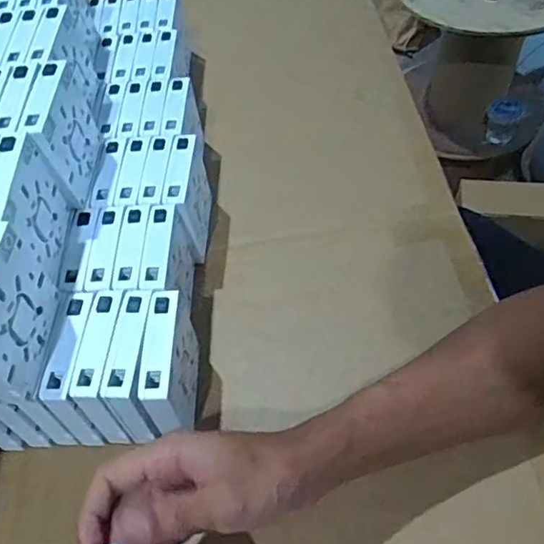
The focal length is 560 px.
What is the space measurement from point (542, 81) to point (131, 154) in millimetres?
1192

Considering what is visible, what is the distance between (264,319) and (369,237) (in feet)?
0.415

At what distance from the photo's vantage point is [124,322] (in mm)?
399

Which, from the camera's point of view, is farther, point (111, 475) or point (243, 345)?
point (243, 345)

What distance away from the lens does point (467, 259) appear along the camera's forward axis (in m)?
0.502

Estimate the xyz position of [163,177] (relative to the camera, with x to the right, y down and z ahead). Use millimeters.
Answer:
(-94, -81, 482)

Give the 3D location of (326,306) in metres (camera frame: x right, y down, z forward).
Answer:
(0.048, 0.030, 0.500)

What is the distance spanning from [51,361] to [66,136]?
179 millimetres

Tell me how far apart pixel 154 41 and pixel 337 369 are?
0.403 m

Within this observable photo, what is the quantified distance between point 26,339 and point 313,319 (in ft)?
0.774

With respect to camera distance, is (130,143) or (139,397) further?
(130,143)

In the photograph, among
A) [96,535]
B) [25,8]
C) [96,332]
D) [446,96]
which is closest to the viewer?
[96,535]

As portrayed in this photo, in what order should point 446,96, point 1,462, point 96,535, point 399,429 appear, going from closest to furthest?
point 96,535
point 399,429
point 1,462
point 446,96

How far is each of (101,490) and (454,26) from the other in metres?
0.959

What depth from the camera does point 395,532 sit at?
38.5 centimetres

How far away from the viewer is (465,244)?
0.513 m

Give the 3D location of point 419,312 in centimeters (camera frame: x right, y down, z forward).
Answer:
(12.5, 3.4, 48.6)

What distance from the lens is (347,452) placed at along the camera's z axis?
0.339m

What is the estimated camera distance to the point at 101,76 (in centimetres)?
57.6

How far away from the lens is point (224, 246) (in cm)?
53.8

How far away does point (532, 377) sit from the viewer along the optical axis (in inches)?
15.04

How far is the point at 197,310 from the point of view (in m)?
0.499

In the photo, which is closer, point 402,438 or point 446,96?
point 402,438
